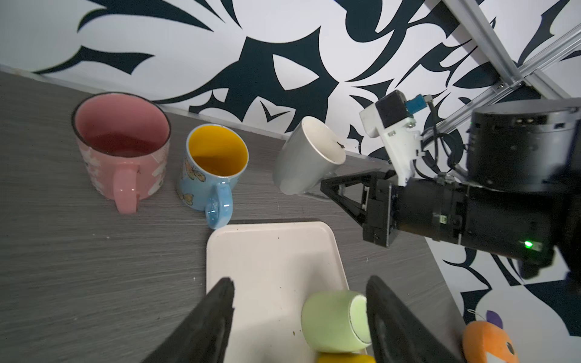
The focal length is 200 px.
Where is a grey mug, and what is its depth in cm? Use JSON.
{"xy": [309, 155], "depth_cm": 25.2}
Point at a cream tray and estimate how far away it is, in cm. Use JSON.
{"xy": [270, 251], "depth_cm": 37.2}
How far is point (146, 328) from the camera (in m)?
0.24
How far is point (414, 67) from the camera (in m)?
0.52
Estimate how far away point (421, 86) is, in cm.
57.8
